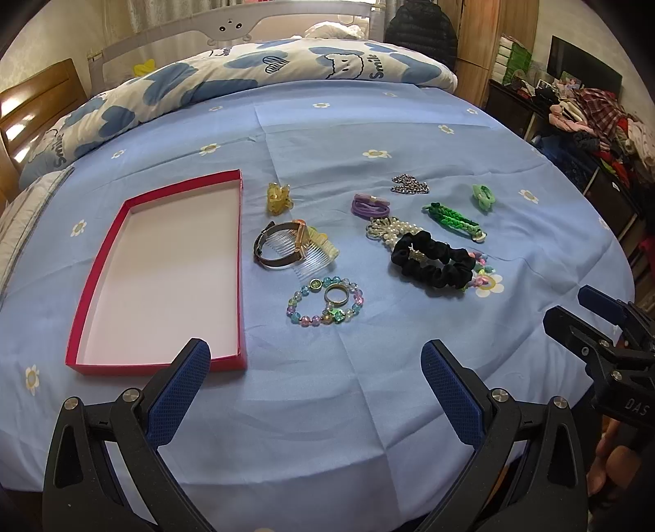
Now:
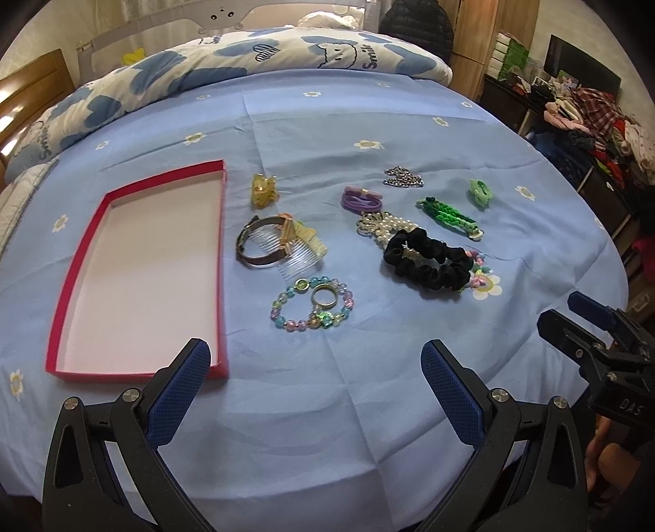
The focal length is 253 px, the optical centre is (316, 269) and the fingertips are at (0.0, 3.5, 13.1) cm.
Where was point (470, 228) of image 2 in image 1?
[474, 231]
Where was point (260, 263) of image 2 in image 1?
[276, 265]
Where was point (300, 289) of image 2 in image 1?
[314, 289]
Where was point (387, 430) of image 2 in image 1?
[395, 417]
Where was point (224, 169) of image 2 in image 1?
[241, 178]
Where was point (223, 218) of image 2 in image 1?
[240, 224]
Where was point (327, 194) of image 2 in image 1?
[338, 202]
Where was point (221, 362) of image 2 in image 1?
[240, 355]
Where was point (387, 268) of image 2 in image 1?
[394, 268]
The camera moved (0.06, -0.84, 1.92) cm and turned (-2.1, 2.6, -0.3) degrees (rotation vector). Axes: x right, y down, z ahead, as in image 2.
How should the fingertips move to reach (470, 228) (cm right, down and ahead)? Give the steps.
Match in image 1: (474, 231)
Lens distortion: too large to triangulate
Depth ≈ 26.9 cm
Right of the camera ≈ 19.2 cm
Down from the camera ≈ -5.1 cm
From the fingertips = (right, down, depth) − fingertips = (19.2, -5.1, 26.9) − (0.0, 3.5, 13.1) = (19.2, -8.6, 13.8) cm
Is that point where the fingertips would close? no
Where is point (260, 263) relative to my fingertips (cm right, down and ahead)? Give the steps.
Match in image 1: (276, 265)
Lens distortion: small
Corrected for the turn = (276, 265) rotated by (2.1, -2.6, 0.3) degrees = (264, 255)
Parallax in y = 255 − 263 = -8 px, too small to triangulate
Depth ≈ 24.1 cm
Right of the camera = (x − centre x) × depth / focal length = (260 − 316) × 24.1 / 253 = -5.3 cm
Down from the camera = (y − centre y) × depth / focal length = (263 − 269) × 24.1 / 253 = -0.6 cm
From the fingertips = (right, down, depth) − fingertips = (-5.3, -0.6, 24.1) − (0.0, 3.5, 13.1) = (-5.3, -4.1, 11.0) cm
Is that point where the fingertips would close? no
